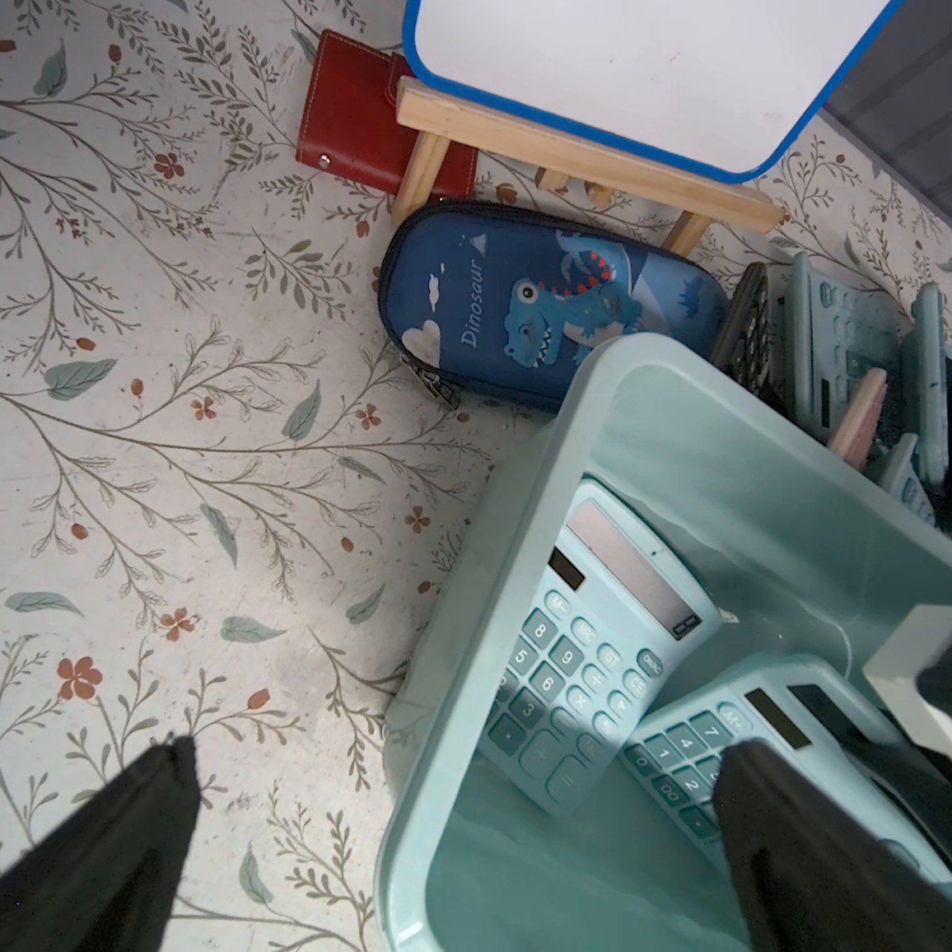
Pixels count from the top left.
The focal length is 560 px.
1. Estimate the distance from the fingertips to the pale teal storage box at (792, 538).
Approximately 243mm.
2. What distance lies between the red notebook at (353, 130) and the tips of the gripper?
Approximately 325mm.
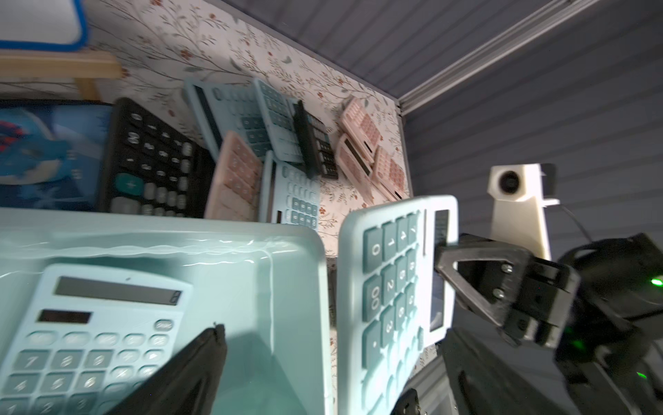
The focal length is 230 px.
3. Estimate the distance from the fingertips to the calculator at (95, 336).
Approximately 262mm.
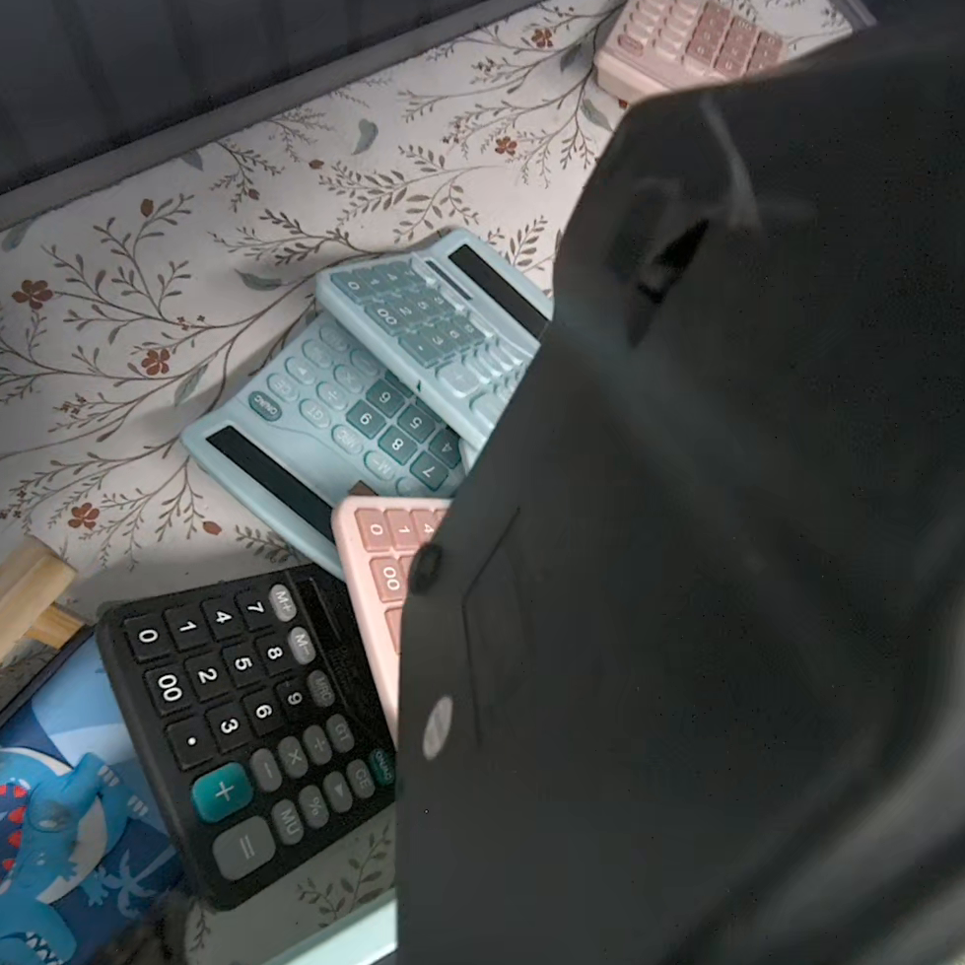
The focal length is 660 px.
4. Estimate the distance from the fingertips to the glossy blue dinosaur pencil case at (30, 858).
Approximately 260mm.
